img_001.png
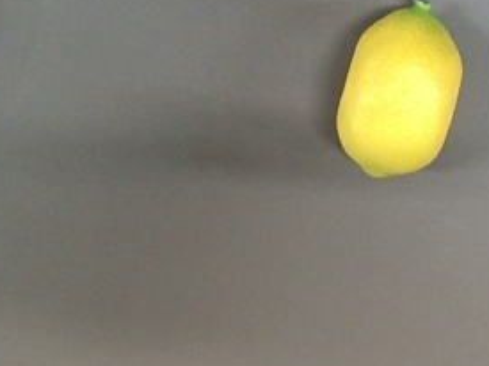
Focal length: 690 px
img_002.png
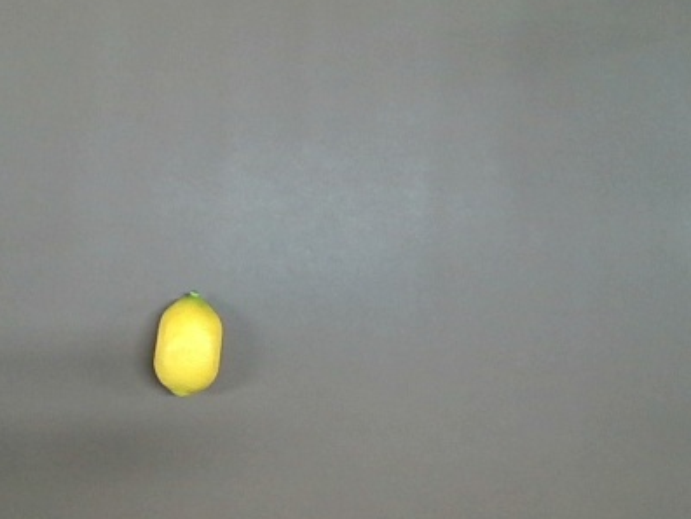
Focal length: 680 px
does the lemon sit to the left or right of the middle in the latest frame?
left
